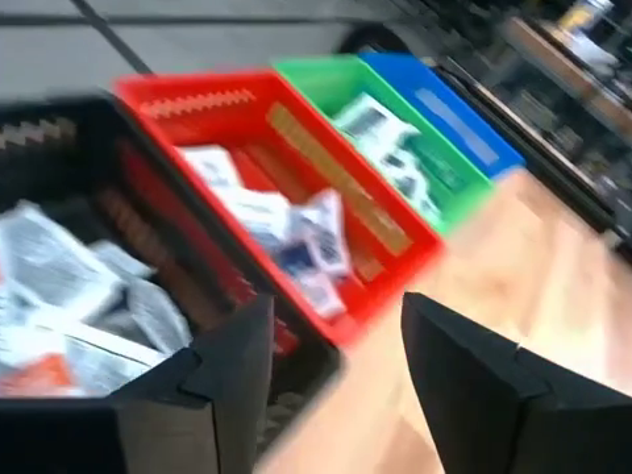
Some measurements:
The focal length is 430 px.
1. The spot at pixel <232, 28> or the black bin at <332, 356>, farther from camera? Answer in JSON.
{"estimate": "spot at pixel <232, 28>"}
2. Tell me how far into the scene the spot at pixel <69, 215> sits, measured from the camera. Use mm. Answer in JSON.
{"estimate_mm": 194}
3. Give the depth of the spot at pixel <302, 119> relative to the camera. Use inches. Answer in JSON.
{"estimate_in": 10.4}
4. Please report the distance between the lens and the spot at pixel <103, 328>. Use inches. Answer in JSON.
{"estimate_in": 6.4}
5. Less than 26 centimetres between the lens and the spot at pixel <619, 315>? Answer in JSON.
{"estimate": false}
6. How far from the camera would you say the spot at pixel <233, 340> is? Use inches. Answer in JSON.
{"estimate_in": 3.0}
